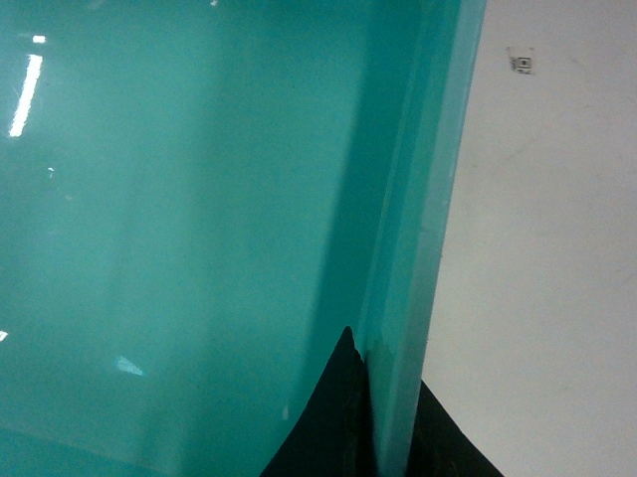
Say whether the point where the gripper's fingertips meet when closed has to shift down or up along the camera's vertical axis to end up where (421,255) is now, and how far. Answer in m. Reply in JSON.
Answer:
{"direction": "up", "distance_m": 0.021}

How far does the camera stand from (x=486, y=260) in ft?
0.620

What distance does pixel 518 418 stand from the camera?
0.593ft

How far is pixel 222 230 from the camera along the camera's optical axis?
0.171m

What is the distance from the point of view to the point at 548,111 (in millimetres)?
196

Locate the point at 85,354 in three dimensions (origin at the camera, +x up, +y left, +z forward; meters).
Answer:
(-0.047, 0.105, 0.172)

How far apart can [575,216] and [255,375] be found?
165 millimetres

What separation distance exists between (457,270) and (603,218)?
7.5 centimetres

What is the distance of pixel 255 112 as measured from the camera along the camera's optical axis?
0.568 feet

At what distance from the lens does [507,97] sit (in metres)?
0.197

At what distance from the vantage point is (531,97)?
197mm

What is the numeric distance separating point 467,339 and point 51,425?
0.183 m

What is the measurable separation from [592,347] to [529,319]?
1.25 inches

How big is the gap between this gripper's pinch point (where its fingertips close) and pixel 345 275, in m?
0.067

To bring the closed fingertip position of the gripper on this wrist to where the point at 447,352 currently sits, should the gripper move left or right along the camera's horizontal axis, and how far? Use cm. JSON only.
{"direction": "right", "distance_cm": 4.6}

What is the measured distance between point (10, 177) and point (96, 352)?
8.7cm

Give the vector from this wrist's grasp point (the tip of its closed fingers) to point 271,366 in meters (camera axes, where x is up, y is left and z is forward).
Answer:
(-0.027, 0.032, 0.063)

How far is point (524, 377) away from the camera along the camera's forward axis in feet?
0.602

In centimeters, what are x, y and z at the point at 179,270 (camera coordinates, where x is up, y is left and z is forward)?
(-1.1, 6.3, 17.1)

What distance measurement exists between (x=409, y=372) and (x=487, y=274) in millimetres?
138

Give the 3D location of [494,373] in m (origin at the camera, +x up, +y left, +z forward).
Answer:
(-0.059, -0.077, 0.183)

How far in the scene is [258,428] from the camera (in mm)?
164
